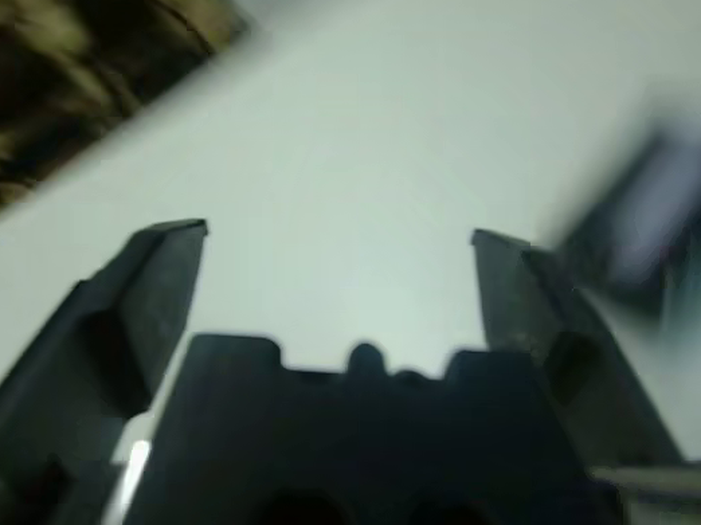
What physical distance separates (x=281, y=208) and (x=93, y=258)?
0.484 feet

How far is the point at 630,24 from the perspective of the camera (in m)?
0.235

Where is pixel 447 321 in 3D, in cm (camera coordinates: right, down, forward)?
(4.4, 2.7, 18.0)

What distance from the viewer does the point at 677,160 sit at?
0.619ft

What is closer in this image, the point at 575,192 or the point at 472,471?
the point at 472,471

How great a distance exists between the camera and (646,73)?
217 millimetres

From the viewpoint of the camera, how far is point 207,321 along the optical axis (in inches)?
8.73

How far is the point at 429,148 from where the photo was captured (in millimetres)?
236

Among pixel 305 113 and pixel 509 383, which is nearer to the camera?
pixel 509 383

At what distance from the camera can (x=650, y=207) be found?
0.595 ft

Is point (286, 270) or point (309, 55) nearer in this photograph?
point (286, 270)

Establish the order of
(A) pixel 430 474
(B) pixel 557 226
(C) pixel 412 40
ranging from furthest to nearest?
(C) pixel 412 40, (B) pixel 557 226, (A) pixel 430 474

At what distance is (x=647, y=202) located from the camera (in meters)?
0.183

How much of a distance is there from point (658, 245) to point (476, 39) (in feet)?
0.572

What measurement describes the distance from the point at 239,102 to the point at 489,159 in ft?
0.669

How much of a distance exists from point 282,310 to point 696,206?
7.77 inches

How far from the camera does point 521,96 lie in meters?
0.234

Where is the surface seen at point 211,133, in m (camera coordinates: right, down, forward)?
(-0.109, -0.101, 0.309)

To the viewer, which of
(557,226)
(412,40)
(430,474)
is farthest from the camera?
(412,40)

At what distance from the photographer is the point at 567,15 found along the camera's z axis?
252 mm

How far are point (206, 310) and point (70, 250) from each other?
150 mm

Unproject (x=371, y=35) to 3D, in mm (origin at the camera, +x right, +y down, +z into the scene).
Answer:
(15, -171, 301)

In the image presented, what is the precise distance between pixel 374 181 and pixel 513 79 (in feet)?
0.341
